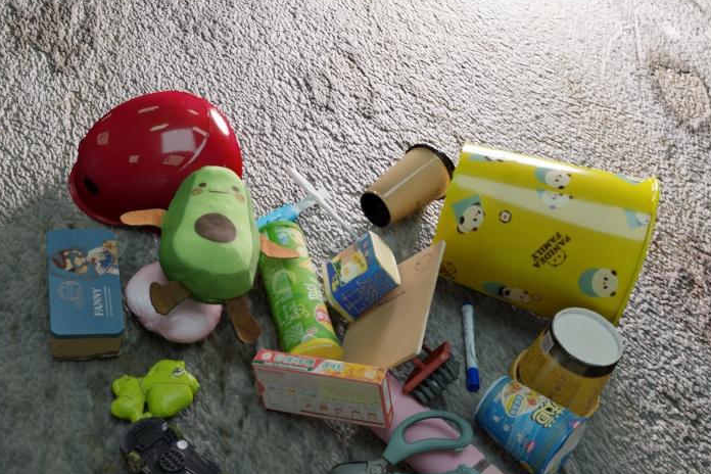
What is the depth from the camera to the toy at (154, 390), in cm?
107.6
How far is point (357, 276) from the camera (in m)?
1.183
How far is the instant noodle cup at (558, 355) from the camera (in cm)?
118.3
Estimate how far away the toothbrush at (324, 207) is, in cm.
134.8
